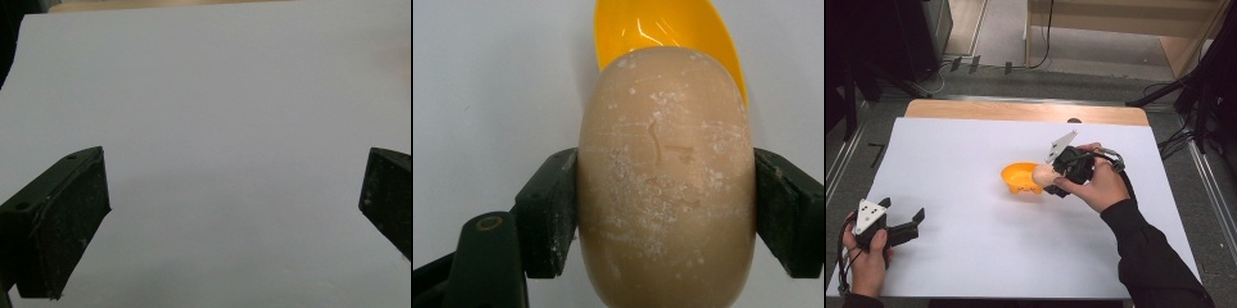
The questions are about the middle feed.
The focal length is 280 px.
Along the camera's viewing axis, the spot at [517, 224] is 2.7 inches out.
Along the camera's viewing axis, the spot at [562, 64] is 7.9 inches out.
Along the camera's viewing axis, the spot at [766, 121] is 7.6 inches out.
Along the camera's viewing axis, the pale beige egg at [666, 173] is 2.9 inches out.
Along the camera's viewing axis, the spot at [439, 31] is 8.1 inches out.
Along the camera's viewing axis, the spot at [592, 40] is 8.1 inches out.
